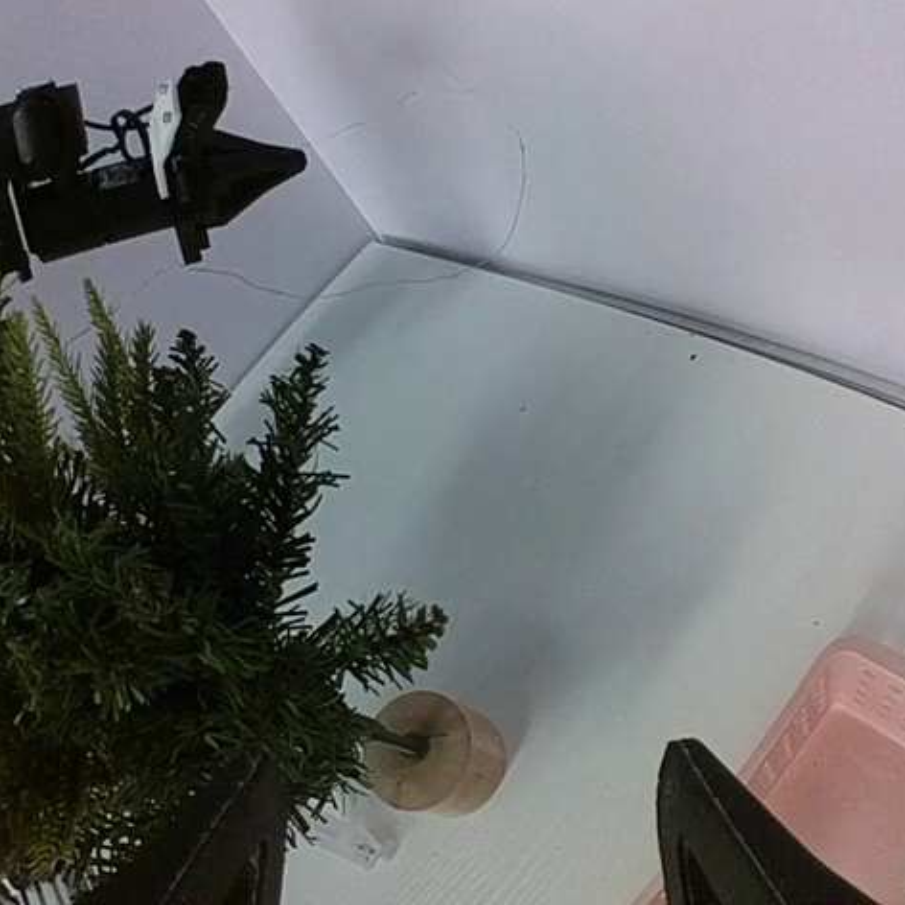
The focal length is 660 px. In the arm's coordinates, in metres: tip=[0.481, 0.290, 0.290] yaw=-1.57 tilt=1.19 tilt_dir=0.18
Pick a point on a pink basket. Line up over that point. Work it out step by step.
Pink basket: pixel (861, 765)
Spot straight below the gripper: (696, 851)
Offset right in the picture: about 0.096 m
Offset up in the picture: about 0.026 m
Picture right, in the arm's axes = (cos(yaw), sin(yaw)) = (cos(-1.57), sin(-1.57)) = (0.001, -1.000)
Picture up, in the arm's axes = (-sin(yaw), cos(yaw)) = (1.000, 0.001)
Move = offset right * picture right + offset up * picture up = 0.096 * (0.001, -1.000) + 0.026 * (1.000, 0.001) = (0.026, -0.096) m
Goal = tip + move = (0.481, 0.290) + (0.026, -0.096) = (0.507, 0.194) m
Length of the move = sqrt(0.026^2 + (-0.096)^2) = 0.099 m
Lined up already (within 0.02 m)? 0.099 >= 0.02, so no
